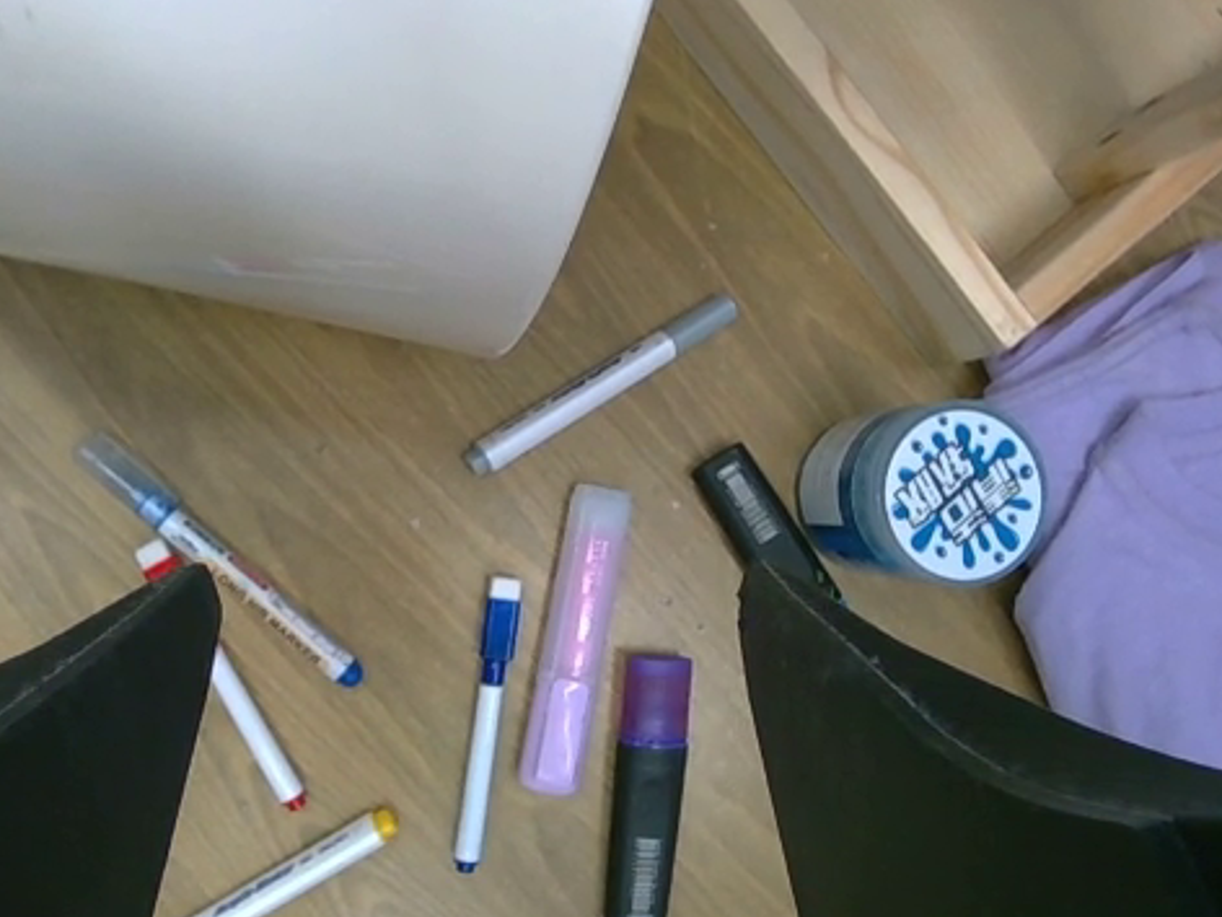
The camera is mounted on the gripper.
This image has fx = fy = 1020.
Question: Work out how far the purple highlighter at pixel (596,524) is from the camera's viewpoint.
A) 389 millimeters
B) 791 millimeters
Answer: A) 389 millimeters

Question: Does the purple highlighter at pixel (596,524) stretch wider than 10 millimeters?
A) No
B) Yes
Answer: B) Yes

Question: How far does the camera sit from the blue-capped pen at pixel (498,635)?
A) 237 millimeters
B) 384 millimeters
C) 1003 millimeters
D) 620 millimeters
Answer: B) 384 millimeters

